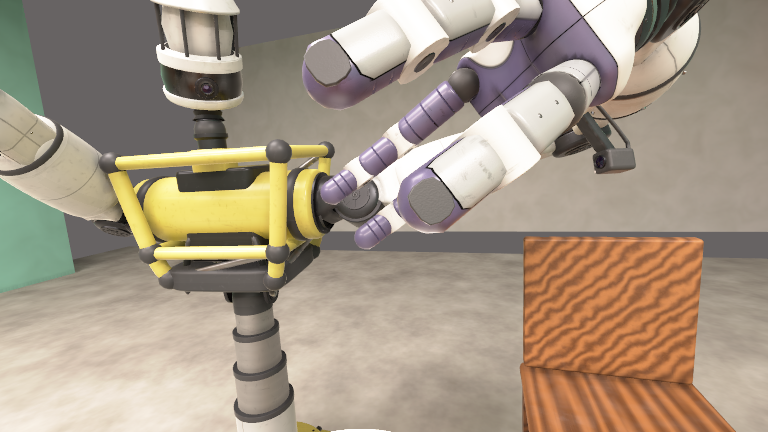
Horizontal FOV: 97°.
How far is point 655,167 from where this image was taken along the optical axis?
4.385m

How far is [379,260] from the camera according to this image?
3877 millimetres

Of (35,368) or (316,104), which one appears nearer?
(35,368)

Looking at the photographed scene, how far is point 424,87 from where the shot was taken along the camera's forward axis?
5.072 m

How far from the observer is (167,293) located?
3.174 meters

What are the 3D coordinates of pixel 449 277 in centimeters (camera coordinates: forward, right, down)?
(316.2, 61.2, 57.4)

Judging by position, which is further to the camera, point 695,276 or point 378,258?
point 378,258

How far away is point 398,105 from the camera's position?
205.76 inches

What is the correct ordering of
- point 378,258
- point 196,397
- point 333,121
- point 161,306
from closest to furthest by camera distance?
point 196,397, point 161,306, point 378,258, point 333,121

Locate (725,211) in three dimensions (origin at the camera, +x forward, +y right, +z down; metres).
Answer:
(4.242, 4.279, -0.056)

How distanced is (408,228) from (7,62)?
16.708 ft

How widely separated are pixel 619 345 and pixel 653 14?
2.969 feet

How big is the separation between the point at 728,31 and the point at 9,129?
6130 millimetres

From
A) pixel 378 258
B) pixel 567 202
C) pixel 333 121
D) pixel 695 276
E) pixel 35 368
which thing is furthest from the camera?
pixel 333 121

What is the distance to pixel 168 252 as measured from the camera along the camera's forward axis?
0.828 m

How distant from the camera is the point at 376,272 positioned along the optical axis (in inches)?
135.45

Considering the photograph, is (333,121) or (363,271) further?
(333,121)

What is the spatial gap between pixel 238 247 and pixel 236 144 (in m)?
6.046

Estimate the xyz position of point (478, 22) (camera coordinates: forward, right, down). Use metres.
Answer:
(0.146, 0.041, -0.083)

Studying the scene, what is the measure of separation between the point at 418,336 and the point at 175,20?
193.5 cm

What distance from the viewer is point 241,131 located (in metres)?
6.120

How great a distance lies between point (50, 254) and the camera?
388.2 cm

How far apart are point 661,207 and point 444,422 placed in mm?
4648
